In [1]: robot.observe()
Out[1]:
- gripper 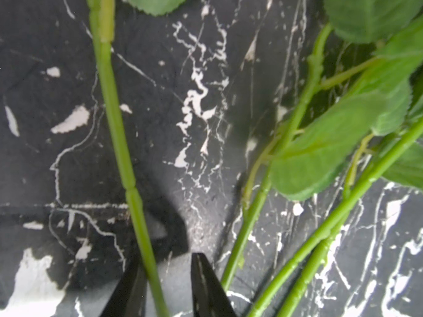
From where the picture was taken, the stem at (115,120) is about 7.6cm away.
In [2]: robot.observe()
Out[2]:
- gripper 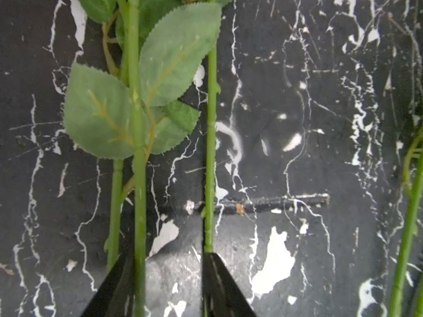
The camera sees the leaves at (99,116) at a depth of 8.3cm.
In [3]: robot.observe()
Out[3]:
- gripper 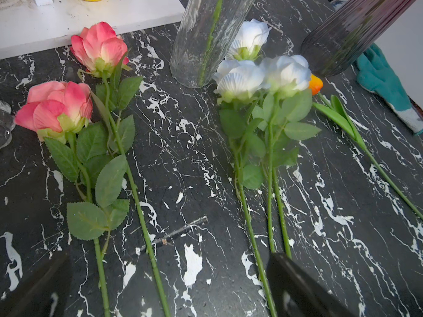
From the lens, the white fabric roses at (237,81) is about 31.4cm away.
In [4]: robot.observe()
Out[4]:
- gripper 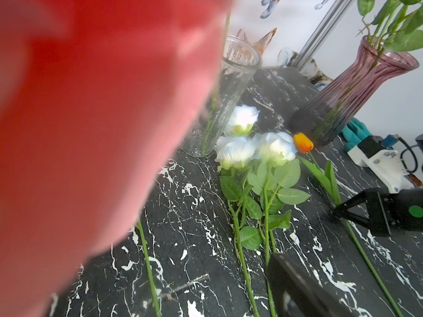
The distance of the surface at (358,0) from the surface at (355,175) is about 34.1cm.
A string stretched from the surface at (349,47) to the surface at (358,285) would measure 65.6cm.
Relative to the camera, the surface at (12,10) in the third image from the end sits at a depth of 9.1cm.
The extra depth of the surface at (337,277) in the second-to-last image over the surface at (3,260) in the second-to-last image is 15.7cm.
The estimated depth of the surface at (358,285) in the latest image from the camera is 39.8cm.
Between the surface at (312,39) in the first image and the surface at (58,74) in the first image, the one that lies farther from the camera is the surface at (312,39) in the first image.
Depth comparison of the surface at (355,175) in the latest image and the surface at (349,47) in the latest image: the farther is the surface at (349,47) in the latest image.
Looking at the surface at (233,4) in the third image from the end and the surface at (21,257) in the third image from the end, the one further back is the surface at (233,4) in the third image from the end.
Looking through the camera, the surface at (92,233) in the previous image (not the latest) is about 19.5cm away.
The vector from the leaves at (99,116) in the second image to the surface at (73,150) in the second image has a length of 3.9cm.
